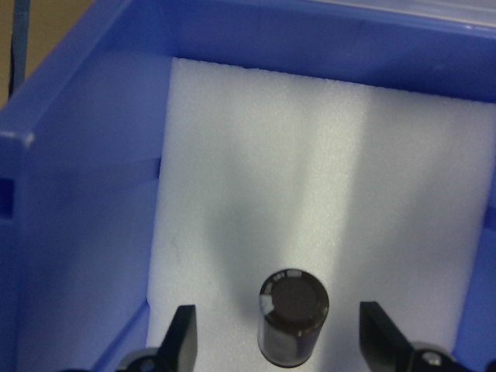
[request] Please tell me the depth of the capacitor located at column 293, row 298 as seen from the camera.
A. 0.16 metres
B. 0.24 metres
[reply] A
[request] For alignment with the capacitor located at column 293, row 298, how should the TCP move across and up or down in its own frame?
[reply] 0.01 metres right, 0.01 metres up
